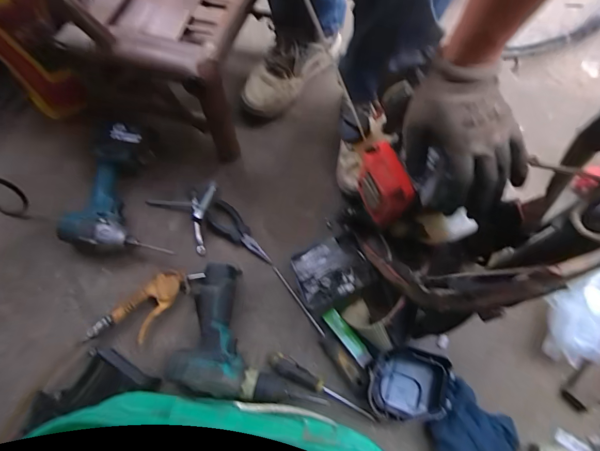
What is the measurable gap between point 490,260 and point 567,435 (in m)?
0.284

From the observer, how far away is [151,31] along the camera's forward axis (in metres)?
0.577

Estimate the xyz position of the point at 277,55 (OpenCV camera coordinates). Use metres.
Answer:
(-0.046, -0.341, 0.694)

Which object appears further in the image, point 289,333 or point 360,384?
point 289,333

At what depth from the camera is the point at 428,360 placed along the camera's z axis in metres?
0.557

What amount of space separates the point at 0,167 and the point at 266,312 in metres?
0.649

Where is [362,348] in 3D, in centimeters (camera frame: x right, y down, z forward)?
(10.3, 20.3, 56.9)

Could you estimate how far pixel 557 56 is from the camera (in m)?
0.992

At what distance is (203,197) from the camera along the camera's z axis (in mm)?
670

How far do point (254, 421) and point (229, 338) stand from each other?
0.272m

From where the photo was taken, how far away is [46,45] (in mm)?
615

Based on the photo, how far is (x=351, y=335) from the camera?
576 mm

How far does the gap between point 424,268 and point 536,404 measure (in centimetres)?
28.5

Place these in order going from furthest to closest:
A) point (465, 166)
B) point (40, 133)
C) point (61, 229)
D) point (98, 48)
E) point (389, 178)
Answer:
point (40, 133) > point (61, 229) > point (98, 48) > point (389, 178) > point (465, 166)

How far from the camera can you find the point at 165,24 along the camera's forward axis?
0.590 m

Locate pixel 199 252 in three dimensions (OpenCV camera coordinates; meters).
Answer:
(-0.187, 0.049, 0.640)

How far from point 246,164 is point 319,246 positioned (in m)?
0.252

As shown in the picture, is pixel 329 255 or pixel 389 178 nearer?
pixel 389 178

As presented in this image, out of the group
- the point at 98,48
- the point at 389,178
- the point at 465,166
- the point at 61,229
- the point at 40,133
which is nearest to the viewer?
the point at 465,166

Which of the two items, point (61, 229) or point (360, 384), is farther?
point (61, 229)

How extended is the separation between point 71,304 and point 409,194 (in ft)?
2.008

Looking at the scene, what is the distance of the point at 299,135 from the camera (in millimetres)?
740

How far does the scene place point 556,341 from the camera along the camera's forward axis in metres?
0.542
